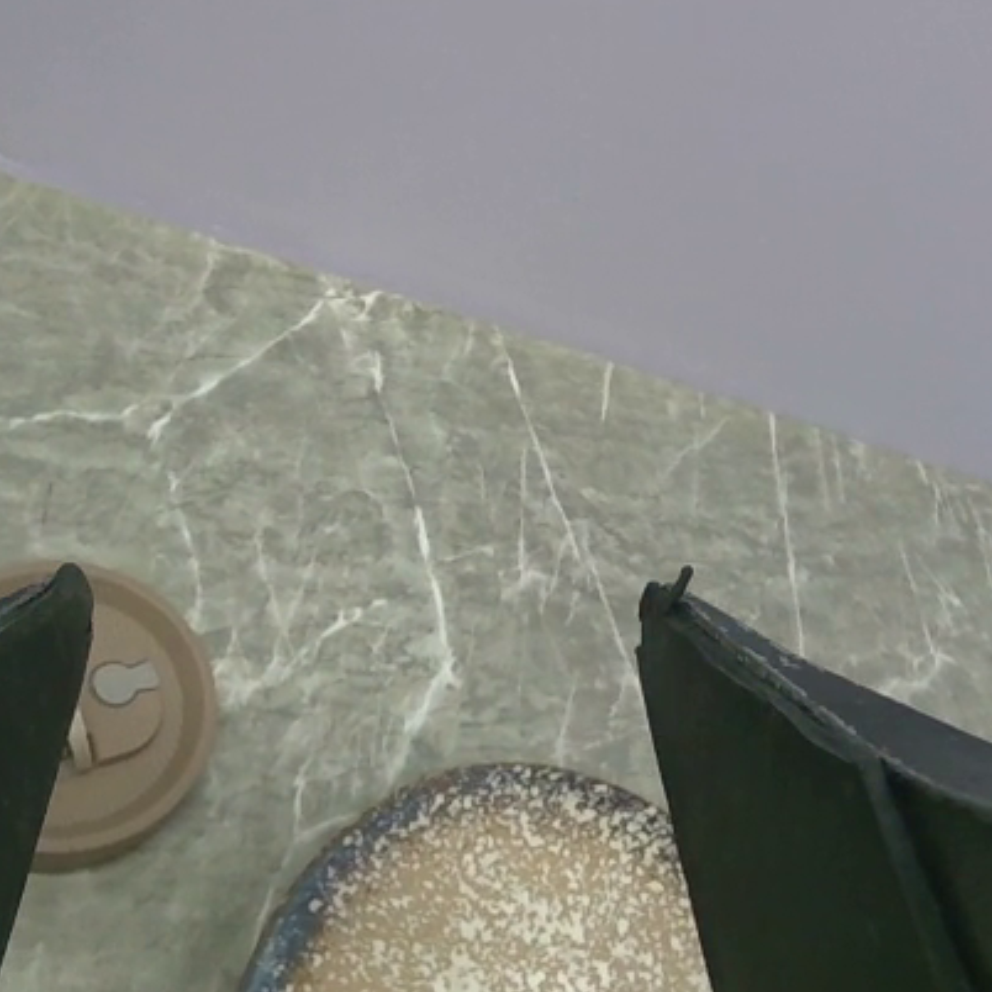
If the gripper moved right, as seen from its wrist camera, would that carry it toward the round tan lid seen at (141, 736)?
no
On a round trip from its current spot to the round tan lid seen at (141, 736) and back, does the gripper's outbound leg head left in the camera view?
yes
